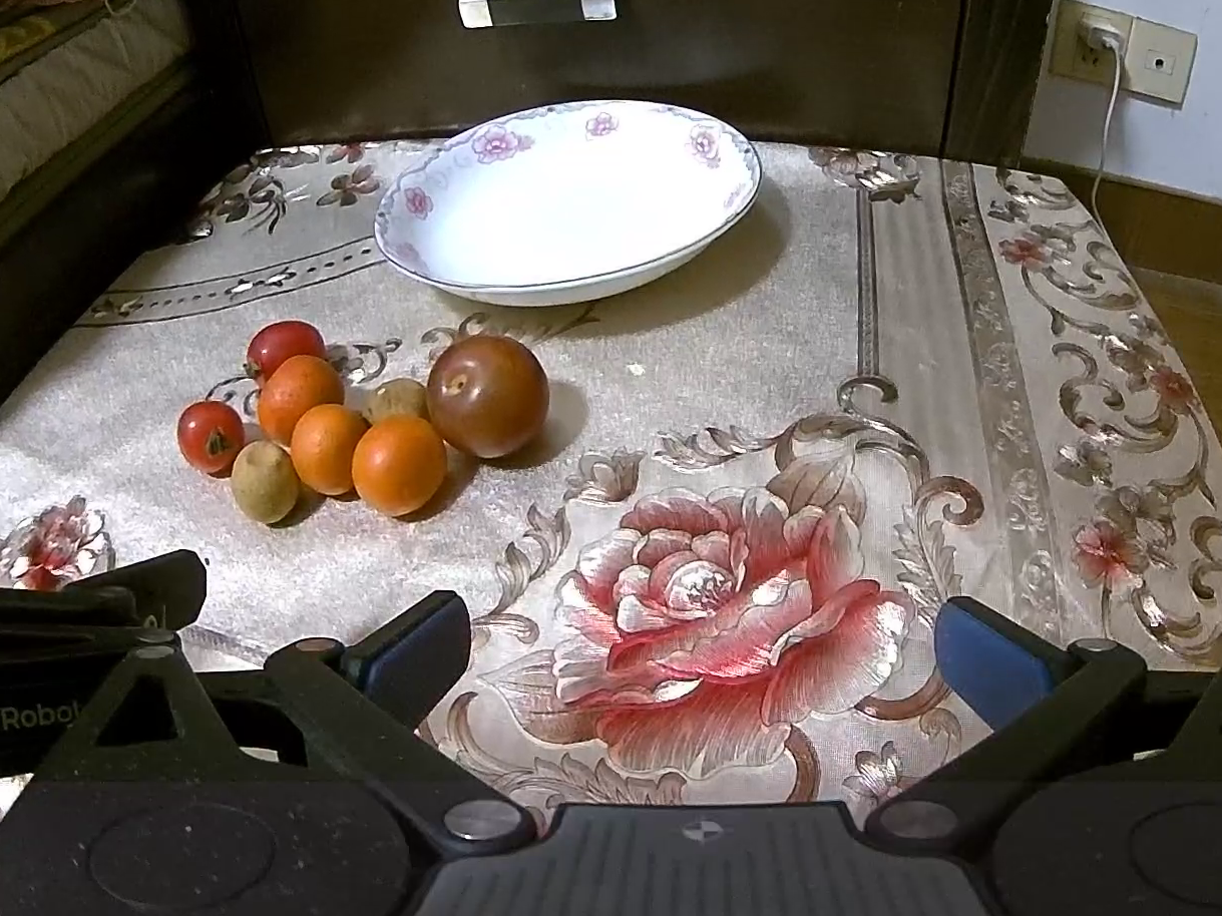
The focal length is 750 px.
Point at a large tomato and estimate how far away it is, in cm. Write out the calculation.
Location: (487, 395)
Opposite edges: (445, 439), (532, 352)
Size in the image = sqrt((532 - 445)**2 + (439 - 352)**2) = 123 px
Real size ~ 4.1 cm
Distance from the camera = focal length * real size / size in the image = 750 * 4.1 / 123 = 25.0 cm
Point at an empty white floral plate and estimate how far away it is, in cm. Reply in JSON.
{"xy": [565, 202], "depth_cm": 36.1}
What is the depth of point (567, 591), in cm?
21.3
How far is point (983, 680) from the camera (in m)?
0.106
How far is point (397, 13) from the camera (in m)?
0.366
